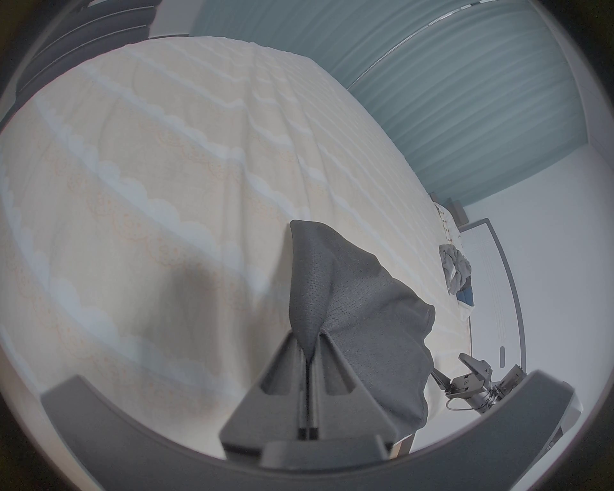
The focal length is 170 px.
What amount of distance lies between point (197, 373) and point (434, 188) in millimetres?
2067

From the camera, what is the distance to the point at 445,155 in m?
1.102

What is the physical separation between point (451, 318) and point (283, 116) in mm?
860

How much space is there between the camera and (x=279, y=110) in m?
0.198

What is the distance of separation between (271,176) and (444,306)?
2.233ft

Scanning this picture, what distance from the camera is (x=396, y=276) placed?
0.847ft

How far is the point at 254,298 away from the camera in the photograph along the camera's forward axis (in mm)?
107

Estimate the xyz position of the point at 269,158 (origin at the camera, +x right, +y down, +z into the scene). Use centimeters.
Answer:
(-3.8, -8.9, 15.5)

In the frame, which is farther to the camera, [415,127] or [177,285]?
[415,127]

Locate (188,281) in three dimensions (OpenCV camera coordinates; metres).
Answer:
(-0.069, 0.021, 0.083)

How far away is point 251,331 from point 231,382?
0.035 meters

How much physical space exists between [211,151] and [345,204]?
172 millimetres

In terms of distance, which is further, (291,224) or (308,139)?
(308,139)

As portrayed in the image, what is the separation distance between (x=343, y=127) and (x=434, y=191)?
1.716 metres

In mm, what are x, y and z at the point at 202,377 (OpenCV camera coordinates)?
(-59, 76, 70)

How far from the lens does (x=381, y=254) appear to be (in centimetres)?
24.4

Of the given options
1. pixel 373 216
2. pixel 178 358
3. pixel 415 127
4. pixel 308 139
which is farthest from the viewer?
pixel 415 127

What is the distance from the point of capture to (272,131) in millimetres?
173

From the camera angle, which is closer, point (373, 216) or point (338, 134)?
point (373, 216)

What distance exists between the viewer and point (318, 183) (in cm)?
19.5

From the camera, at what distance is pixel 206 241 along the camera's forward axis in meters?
0.097

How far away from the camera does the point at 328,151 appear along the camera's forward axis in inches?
9.73

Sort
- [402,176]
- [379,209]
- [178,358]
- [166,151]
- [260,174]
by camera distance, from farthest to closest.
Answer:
[402,176] → [379,209] → [260,174] → [166,151] → [178,358]
